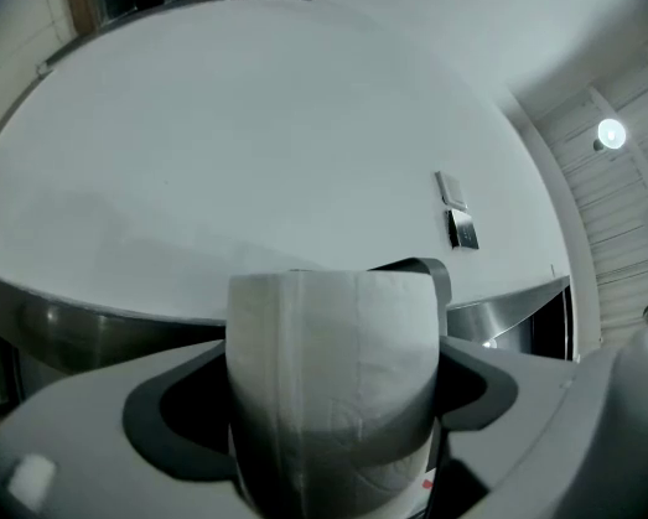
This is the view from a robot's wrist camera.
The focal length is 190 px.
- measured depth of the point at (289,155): 9.8 in
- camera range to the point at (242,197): 8.6 in
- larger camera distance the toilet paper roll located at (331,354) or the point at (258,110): The point at (258,110)
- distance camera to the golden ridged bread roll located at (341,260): Not in view
